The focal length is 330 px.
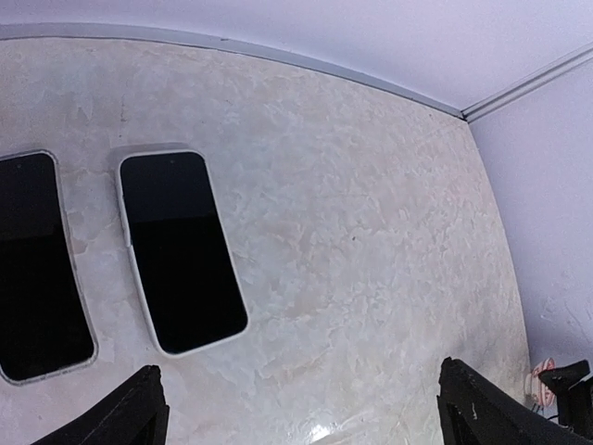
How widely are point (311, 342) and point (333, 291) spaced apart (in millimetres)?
54

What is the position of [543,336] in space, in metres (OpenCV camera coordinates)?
(0.609, 0.280, 0.618)

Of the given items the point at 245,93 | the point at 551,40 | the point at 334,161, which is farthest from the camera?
the point at 551,40

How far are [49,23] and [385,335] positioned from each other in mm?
474

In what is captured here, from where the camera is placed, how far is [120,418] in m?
0.066

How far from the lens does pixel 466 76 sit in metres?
0.548

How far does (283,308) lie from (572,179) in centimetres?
71.1

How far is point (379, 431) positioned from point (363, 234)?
21.7 centimetres

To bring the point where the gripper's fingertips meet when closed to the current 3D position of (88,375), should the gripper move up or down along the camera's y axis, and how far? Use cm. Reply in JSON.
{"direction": "down", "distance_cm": 5.0}

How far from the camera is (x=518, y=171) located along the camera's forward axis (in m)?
0.660

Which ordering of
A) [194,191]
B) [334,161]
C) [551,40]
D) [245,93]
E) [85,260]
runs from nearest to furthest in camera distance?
[85,260]
[194,191]
[245,93]
[334,161]
[551,40]

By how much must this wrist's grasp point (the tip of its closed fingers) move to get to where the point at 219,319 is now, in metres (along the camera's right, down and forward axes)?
(-0.057, 0.018, 0.129)

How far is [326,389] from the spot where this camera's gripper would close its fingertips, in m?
0.204

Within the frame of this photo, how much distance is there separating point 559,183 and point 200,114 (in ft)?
2.457

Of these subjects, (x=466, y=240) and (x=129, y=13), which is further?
(x=466, y=240)

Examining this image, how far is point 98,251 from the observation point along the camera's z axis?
19.8cm

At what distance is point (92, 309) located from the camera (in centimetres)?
18.5

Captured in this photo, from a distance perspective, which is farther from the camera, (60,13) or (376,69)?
(376,69)

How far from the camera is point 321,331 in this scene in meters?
0.287

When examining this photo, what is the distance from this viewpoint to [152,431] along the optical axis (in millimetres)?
81

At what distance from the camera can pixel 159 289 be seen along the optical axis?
20.6 centimetres

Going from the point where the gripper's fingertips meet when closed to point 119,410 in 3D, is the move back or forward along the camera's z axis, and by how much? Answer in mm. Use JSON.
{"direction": "back", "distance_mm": 28}

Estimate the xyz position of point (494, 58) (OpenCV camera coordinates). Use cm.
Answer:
(37.6, -31.4, 49.2)

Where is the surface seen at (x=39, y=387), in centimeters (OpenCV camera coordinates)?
(-16.8, 10.7, 14.7)

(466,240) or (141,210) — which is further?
(466,240)

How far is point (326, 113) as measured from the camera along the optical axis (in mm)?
377

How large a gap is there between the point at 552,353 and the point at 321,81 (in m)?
0.812
